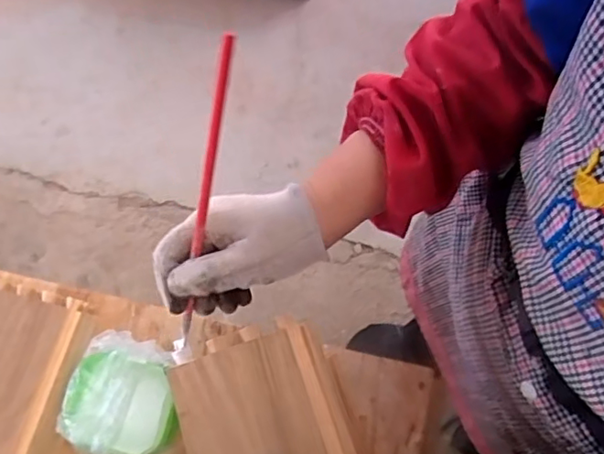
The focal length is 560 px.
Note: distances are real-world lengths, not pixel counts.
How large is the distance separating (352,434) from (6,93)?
1478 millimetres

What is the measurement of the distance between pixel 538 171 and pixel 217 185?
1.222m

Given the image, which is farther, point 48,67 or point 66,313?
point 48,67

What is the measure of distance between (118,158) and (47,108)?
25.0 cm

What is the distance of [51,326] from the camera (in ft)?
1.823

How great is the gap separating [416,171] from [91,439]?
1.159 feet

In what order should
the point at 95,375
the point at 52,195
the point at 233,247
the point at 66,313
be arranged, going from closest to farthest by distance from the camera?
the point at 233,247, the point at 95,375, the point at 66,313, the point at 52,195

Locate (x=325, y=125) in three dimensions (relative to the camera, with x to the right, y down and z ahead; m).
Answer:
(0.064, -0.276, 1.540)

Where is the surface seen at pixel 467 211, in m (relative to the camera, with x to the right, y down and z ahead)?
(0.156, -0.014, 0.531)

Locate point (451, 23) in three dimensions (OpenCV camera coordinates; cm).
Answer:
(11.0, -15.0, 41.5)

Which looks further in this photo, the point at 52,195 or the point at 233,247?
the point at 52,195

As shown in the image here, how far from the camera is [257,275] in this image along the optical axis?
0.381 metres

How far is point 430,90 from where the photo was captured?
1.232 ft

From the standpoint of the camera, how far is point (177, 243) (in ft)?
1.257

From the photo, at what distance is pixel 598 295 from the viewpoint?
284 millimetres

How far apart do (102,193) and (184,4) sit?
0.621 metres

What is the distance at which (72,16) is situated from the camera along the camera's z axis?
1.608 m

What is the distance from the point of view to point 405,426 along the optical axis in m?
0.559

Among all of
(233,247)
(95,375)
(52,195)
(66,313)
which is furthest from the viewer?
(52,195)

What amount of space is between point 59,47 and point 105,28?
13.7cm

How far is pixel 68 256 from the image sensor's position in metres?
1.412

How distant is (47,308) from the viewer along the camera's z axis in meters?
0.562

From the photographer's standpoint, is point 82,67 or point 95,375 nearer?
point 95,375
